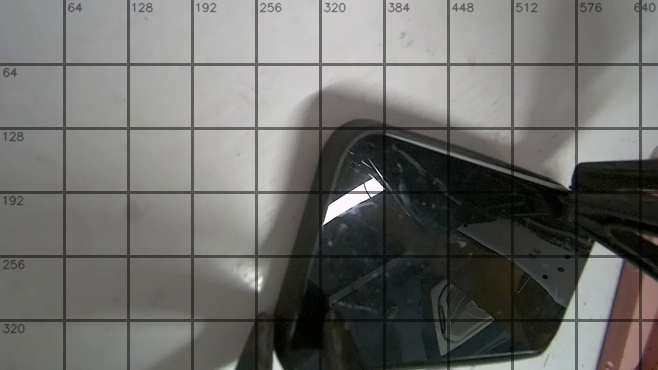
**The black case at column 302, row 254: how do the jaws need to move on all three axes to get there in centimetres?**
0 cm right, 2 cm up and 1 cm forward.

